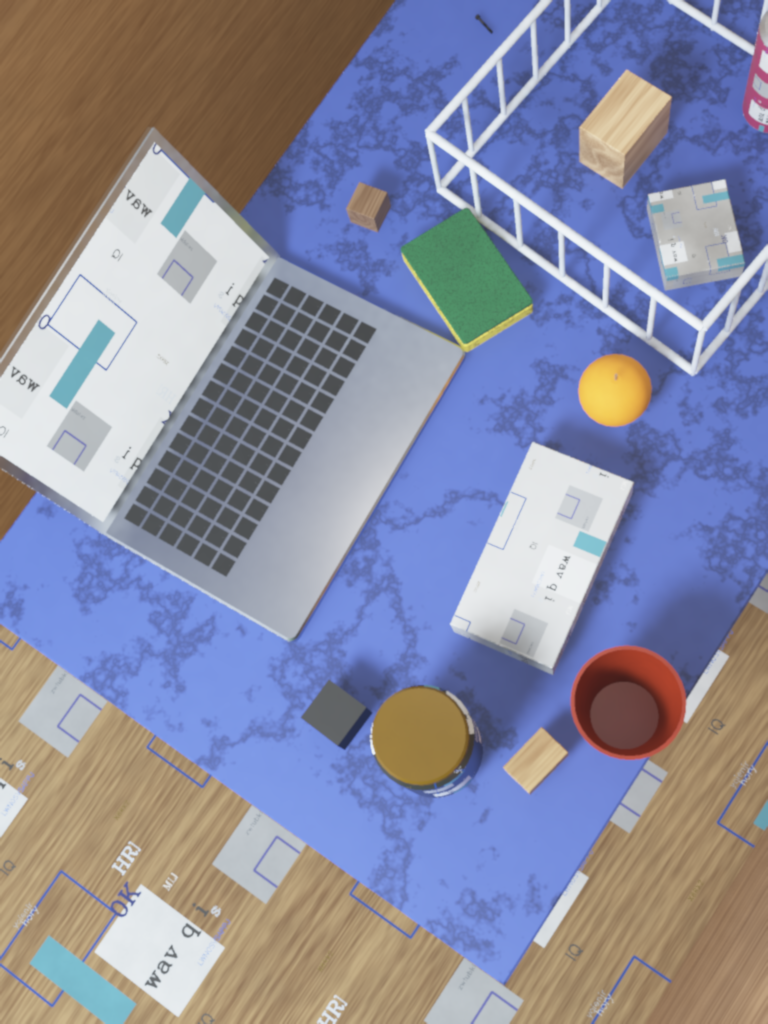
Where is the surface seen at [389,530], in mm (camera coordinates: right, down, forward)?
(5, 16, 1246)

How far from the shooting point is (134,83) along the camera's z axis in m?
1.54

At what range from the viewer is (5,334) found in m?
1.60

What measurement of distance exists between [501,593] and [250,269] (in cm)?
38.3

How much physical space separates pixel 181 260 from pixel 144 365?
9.8 cm

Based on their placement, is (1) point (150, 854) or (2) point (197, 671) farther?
(1) point (150, 854)

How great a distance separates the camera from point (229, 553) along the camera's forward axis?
124.7cm

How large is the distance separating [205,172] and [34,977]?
112.0 cm

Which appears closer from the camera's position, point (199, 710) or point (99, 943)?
point (199, 710)

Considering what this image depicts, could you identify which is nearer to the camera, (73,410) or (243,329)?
(73,410)

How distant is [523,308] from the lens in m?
1.26

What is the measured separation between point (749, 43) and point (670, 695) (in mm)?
622

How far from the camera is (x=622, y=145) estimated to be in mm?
1241

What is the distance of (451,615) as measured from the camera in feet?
4.00

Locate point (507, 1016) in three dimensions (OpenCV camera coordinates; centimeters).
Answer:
(16.3, 66.7, 186.3)

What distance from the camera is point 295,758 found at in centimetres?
120.6

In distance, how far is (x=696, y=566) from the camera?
3.945 feet
